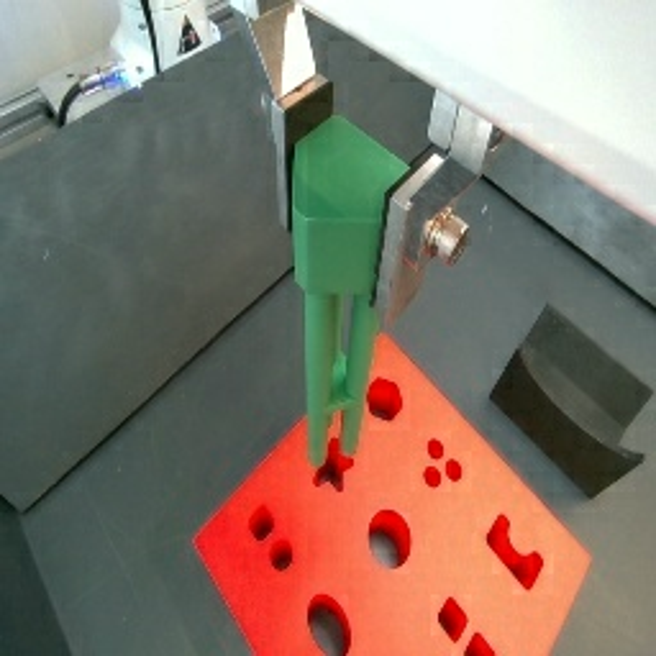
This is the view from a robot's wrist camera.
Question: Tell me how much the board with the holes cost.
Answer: I can't tell what the board cost from a photo.

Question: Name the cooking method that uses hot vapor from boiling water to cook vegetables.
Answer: Steaming

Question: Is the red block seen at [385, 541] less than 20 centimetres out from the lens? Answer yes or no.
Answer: no

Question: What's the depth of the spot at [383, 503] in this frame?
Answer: 33.4 centimetres

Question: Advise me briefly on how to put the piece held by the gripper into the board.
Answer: Align its prongs with matching holes, then lower gently.

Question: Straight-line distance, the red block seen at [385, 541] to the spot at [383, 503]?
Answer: 4.6 centimetres

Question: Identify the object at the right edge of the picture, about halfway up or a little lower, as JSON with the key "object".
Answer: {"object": "black block with a curved cutout"}

